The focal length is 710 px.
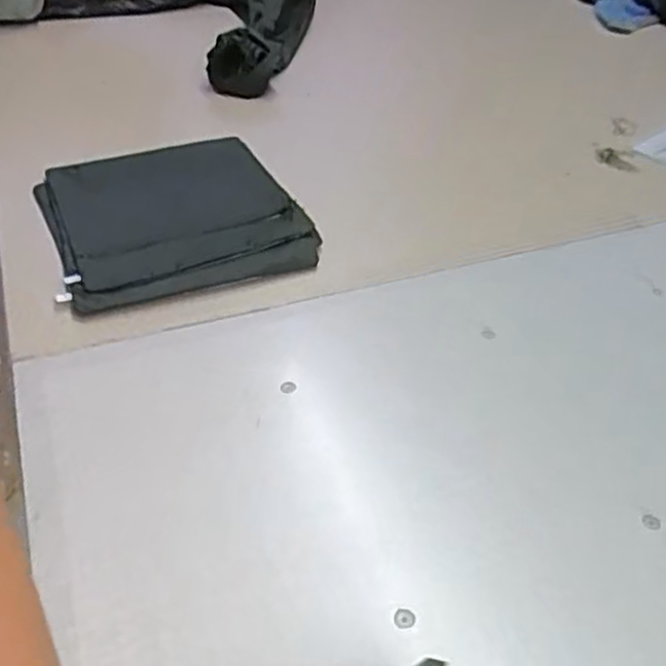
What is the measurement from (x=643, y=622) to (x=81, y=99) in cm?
119.6

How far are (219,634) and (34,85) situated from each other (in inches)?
45.41

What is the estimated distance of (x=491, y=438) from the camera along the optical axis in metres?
0.629

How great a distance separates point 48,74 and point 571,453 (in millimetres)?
1147

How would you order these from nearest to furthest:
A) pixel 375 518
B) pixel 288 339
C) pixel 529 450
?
1. pixel 375 518
2. pixel 529 450
3. pixel 288 339

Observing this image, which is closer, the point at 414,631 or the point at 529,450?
the point at 414,631

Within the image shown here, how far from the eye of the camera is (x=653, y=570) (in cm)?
53.5

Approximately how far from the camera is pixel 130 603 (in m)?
0.499

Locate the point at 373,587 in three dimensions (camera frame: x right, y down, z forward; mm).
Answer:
(29, 184, 512)

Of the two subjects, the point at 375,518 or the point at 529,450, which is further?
the point at 529,450

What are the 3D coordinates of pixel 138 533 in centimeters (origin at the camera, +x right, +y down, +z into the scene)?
(-14.9, 15.4, 54.3)

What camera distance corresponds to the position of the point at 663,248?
85.4 centimetres

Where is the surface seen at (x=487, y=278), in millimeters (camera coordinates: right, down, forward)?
(174, -62, 799)

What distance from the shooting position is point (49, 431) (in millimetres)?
619

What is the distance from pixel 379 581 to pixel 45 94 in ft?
3.761

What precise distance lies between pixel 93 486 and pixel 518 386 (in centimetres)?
39.3

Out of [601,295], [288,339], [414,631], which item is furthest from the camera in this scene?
[601,295]

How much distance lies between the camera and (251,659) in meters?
0.470

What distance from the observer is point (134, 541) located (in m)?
0.538

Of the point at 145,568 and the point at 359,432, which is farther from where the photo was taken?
the point at 359,432

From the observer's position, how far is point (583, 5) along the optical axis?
66.14 inches

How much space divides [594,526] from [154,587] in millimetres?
342

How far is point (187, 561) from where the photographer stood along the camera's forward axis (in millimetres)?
524
